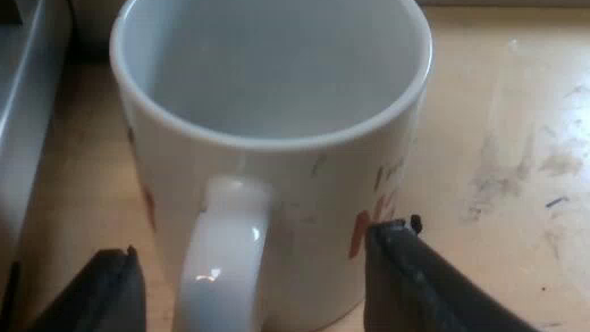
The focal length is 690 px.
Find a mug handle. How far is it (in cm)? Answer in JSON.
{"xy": [218, 312], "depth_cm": 14.3}
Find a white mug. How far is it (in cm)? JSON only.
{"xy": [270, 65], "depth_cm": 22.7}
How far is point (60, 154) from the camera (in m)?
0.272
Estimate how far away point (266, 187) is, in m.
0.159
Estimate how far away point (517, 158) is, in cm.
26.9
